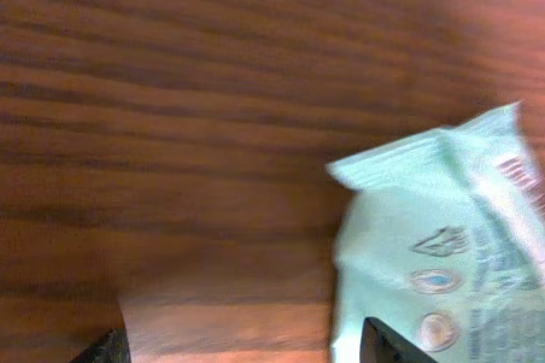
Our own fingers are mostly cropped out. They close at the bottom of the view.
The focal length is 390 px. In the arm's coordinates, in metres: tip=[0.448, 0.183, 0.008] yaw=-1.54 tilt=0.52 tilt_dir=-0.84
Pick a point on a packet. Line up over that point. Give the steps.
Packet: pixel (446, 252)
Going straight down, the gripper lands at: (212, 335)
Gap right in the picture: about 0.072 m
Gap up in the picture: about 0.021 m
Picture right, in the arm's axes = (cos(yaw), sin(yaw)) = (cos(-1.54), sin(-1.54)) = (0.031, -1.000)
Picture up, in the arm's axes = (-sin(yaw), cos(yaw)) = (1.000, 0.031)
Move = gap right * picture right + gap up * picture up = 0.072 * (0.031, -1.000) + 0.021 * (1.000, 0.031) = (0.023, -0.071) m
Goal = tip + move = (0.448, 0.183) + (0.023, -0.071) = (0.471, 0.112) m
Distance to move = sqrt(0.023^2 + (-0.071)^2) = 0.075 m
Already lined up (within 0.02 m)? 0.075 >= 0.02, so no
